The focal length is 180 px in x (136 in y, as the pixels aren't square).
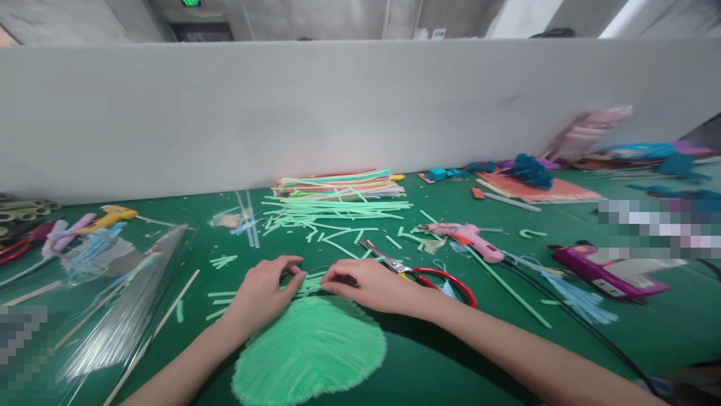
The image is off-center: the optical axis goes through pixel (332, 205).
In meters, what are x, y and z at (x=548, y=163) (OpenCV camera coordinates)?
(0.719, -0.185, 0.599)

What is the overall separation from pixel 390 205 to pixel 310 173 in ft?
2.568

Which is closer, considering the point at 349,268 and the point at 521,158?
the point at 349,268

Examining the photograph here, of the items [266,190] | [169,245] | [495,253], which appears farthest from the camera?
[266,190]

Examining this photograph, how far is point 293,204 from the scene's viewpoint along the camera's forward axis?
0.433 metres

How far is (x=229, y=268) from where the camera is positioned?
0.331 metres

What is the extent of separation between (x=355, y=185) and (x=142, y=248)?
510 mm

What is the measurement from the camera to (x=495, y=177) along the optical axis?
58.6 cm

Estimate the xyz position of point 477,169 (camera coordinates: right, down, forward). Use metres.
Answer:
(0.492, -0.162, 0.610)

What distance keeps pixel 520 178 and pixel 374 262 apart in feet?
2.117

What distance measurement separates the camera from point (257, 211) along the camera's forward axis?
47.2cm

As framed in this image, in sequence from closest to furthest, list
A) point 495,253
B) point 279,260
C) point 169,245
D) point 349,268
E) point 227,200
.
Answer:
point 349,268
point 279,260
point 495,253
point 169,245
point 227,200

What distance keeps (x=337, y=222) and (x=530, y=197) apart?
0.533 metres

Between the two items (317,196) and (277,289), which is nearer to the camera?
(277,289)

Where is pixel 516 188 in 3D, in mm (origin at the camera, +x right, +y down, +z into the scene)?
(541, -68, 527)

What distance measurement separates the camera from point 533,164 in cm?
53.1

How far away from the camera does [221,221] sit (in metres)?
0.426

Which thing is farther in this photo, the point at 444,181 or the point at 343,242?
the point at 444,181

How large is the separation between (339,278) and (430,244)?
20.8 centimetres

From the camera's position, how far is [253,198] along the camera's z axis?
0.530 m

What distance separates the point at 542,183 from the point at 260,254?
78.6 cm

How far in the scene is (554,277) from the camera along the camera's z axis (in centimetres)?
29.4

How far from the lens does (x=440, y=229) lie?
1.210ft
